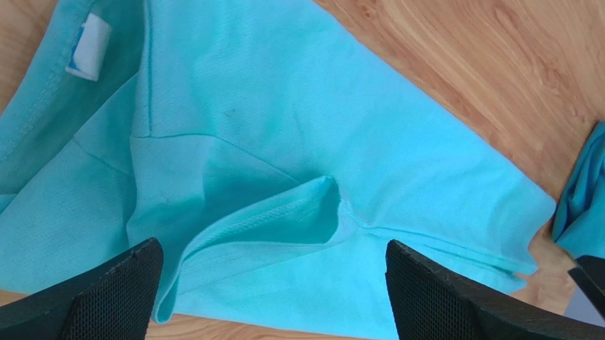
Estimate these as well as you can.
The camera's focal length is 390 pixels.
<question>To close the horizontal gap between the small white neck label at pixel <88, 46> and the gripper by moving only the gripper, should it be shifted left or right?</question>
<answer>left</answer>
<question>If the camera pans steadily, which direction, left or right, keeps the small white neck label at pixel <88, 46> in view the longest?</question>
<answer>left</answer>
